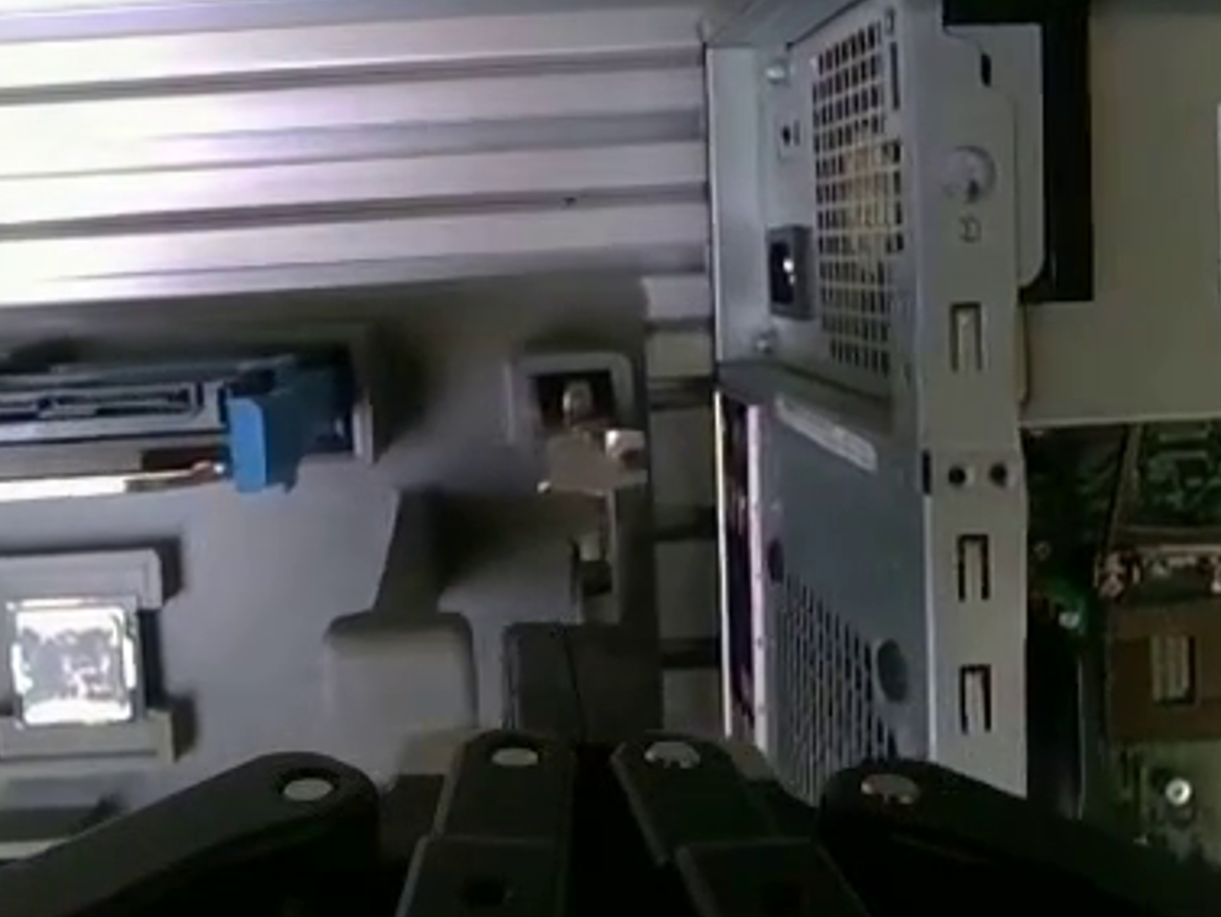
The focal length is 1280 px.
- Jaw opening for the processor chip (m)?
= 0.036
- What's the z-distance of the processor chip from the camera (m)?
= 0.362
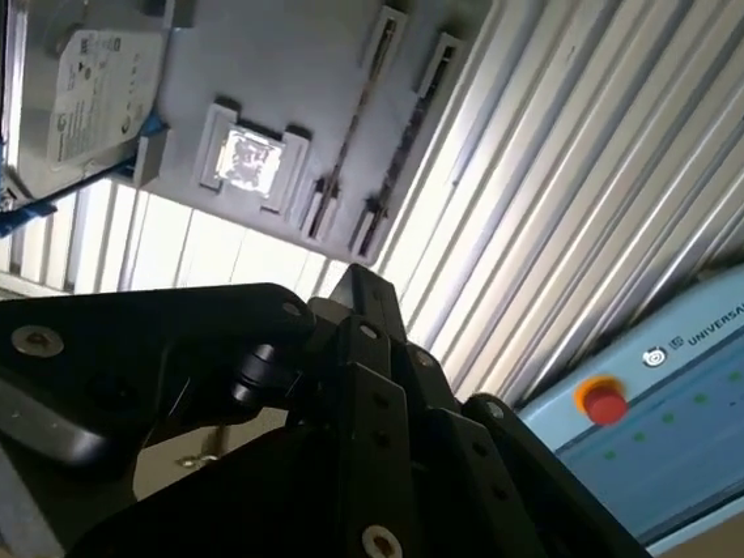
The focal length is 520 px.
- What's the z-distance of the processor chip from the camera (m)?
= 0.327
